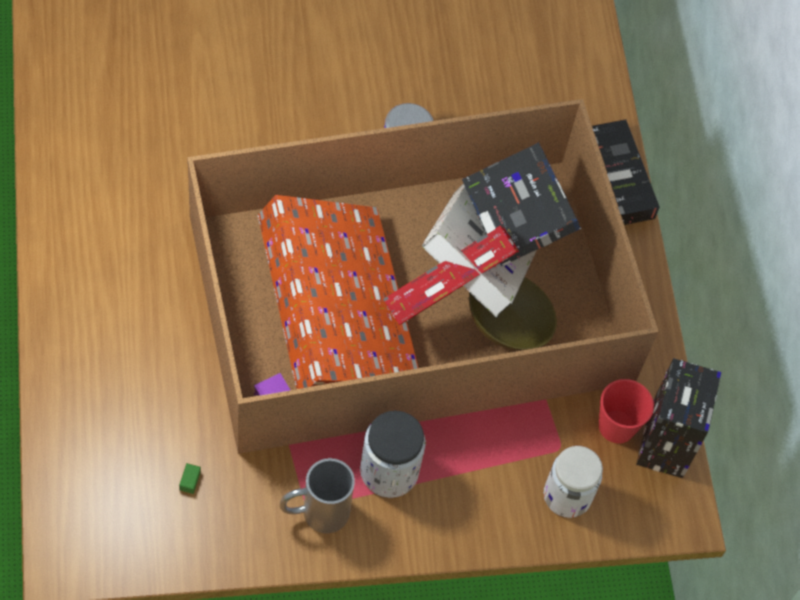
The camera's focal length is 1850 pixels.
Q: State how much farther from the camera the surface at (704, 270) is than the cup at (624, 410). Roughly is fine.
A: Roughly 0.5 metres.
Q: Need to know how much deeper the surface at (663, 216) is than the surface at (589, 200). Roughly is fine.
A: 0.6 metres.
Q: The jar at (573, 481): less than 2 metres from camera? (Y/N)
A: N
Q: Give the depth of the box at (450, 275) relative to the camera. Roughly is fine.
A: Maybe 2.6 metres.
